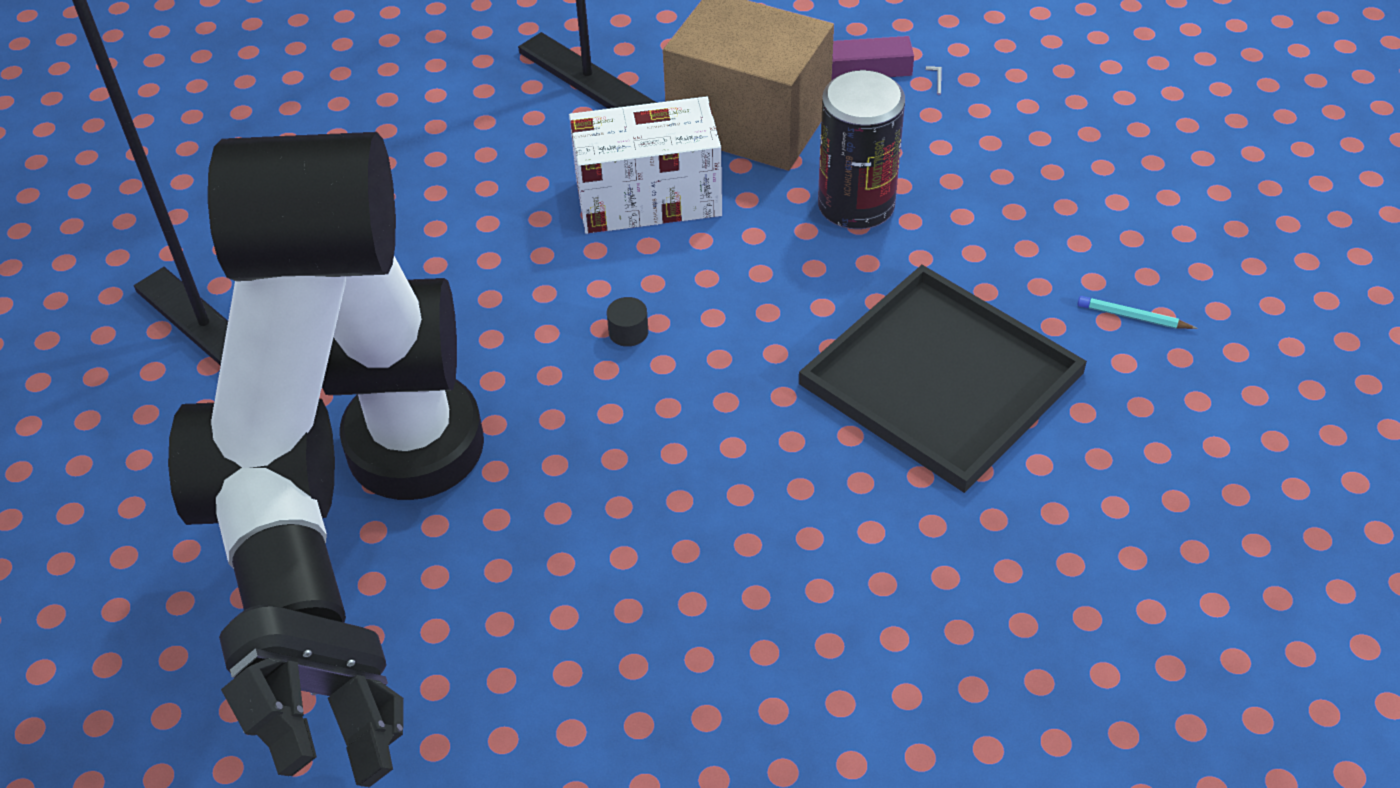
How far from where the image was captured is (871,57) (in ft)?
4.754

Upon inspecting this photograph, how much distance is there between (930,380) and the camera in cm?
122.5

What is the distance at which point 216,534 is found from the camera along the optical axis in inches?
45.31

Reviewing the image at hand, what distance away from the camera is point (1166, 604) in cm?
109.3

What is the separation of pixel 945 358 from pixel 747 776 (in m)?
0.388

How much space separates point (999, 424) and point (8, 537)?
2.414 ft

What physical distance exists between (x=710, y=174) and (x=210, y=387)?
1.434 ft

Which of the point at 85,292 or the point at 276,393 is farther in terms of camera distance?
the point at 85,292

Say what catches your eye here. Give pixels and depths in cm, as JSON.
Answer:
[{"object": "tray", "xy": [942, 376], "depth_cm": 122.8}]

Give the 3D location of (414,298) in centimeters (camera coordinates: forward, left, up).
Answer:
(105.1, 19.0, 6.3)

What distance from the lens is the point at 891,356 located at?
4.076 feet

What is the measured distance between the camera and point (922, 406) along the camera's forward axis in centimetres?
120.9

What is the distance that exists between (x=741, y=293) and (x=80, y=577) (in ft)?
1.794

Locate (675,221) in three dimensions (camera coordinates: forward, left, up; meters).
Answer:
(1.349, 0.021, 0.147)

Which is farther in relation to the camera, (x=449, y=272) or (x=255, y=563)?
(x=449, y=272)

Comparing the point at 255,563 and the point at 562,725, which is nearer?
the point at 255,563

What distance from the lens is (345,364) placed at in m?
1.068

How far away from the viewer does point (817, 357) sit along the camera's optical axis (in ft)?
4.029
